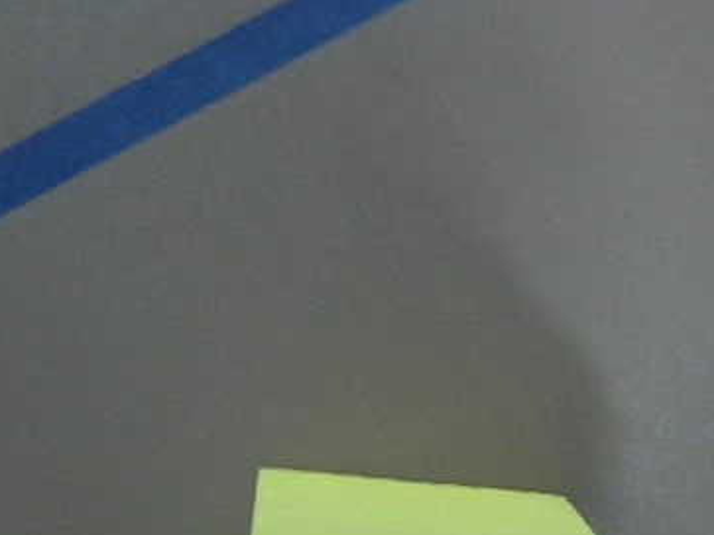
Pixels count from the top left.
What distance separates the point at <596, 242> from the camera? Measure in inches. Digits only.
6.9

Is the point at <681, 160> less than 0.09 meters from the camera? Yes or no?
no

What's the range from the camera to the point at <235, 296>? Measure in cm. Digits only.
17.0

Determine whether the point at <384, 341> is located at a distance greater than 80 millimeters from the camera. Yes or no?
yes

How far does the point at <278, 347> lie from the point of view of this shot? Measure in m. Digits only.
0.172

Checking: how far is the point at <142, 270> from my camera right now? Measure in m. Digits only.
0.168

